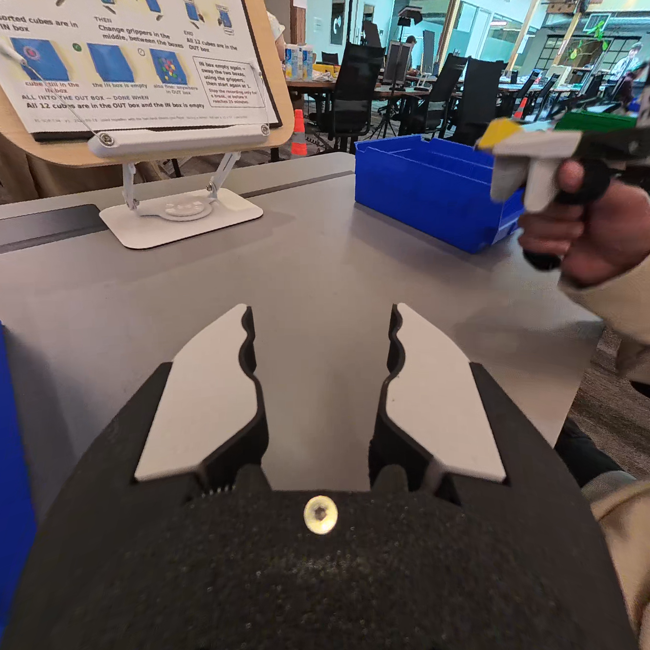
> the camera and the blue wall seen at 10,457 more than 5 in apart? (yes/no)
yes
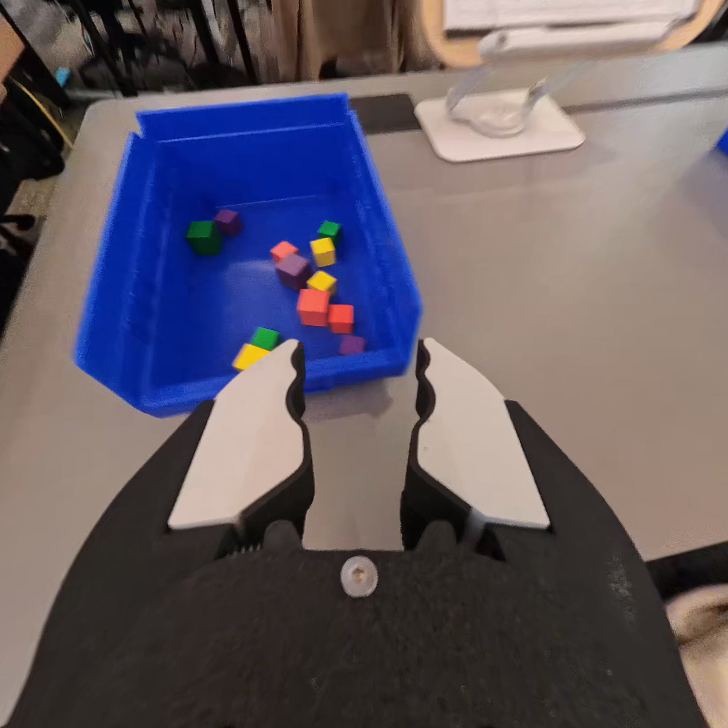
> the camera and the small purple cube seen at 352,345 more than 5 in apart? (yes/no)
yes
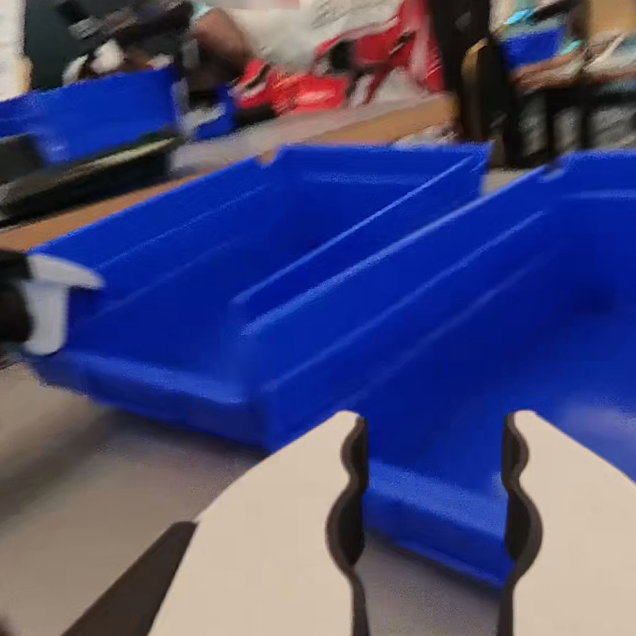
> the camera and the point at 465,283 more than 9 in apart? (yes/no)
yes
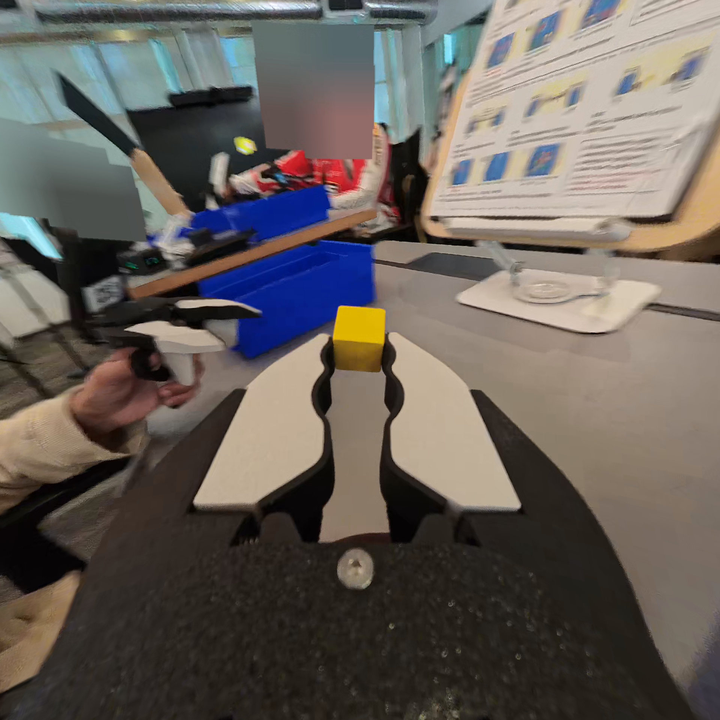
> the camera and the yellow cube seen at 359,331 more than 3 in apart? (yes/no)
yes
